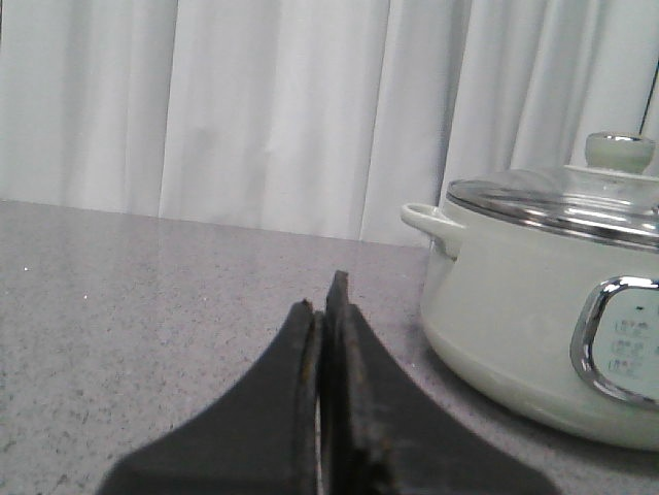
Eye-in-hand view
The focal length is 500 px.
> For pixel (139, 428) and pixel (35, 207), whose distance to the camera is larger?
Pixel (35, 207).
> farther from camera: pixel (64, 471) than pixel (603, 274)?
Nope.
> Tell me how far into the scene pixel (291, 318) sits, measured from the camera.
11.9 centimetres.
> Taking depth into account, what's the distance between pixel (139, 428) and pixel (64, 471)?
4.6 centimetres.
